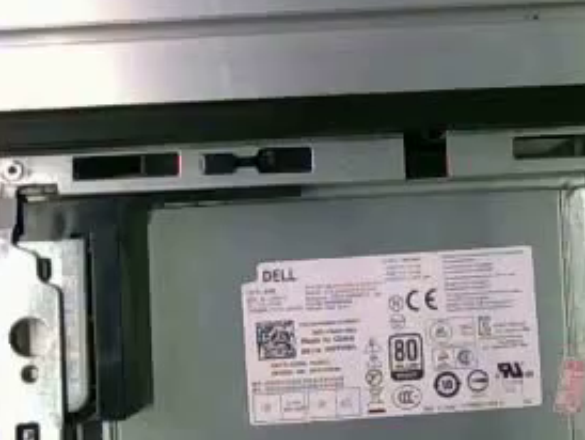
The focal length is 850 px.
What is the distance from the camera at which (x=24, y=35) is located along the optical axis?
393 millimetres

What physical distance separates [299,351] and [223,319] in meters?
0.022

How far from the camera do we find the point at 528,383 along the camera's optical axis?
0.714ft

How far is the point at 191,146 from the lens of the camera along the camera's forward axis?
216mm

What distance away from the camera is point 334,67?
38.3 centimetres

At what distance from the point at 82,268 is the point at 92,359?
0.023 m

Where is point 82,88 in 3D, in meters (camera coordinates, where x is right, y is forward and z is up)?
(-0.094, 0.390, 0.059)

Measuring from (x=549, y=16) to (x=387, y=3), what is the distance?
74 mm

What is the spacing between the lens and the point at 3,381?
8.37 inches

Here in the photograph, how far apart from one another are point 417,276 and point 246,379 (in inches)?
2.06

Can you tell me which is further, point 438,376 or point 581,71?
point 581,71

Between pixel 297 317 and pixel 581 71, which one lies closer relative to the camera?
pixel 297 317

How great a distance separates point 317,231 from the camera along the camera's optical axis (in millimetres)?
223

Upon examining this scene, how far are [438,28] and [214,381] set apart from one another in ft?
0.727

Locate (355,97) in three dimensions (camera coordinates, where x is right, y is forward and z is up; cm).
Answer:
(1.6, 21.3, 3.1)

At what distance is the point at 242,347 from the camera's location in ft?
0.733

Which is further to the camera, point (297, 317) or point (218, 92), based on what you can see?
point (218, 92)

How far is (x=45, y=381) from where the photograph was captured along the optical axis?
0.212 metres

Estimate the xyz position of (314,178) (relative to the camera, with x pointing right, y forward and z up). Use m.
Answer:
(0.006, 0.215, 0.010)

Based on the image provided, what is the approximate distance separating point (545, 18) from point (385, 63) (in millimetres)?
76

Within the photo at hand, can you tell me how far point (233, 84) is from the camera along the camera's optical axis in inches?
15.18
